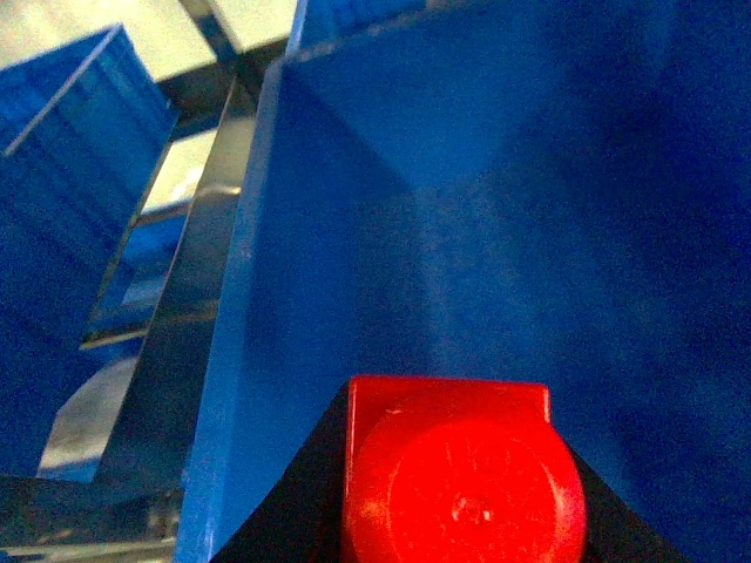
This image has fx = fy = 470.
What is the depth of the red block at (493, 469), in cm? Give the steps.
Real span ≈ 3.3 cm
Edges: (344, 469), (576, 469)
Span in the image = 576 - 344 = 232 px
Distance = focal length × real span / span in the image = 470 × 3.3 / 232 = 6.7 cm
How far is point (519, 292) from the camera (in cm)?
39.2
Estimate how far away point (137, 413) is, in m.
0.378
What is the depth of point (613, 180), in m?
0.427
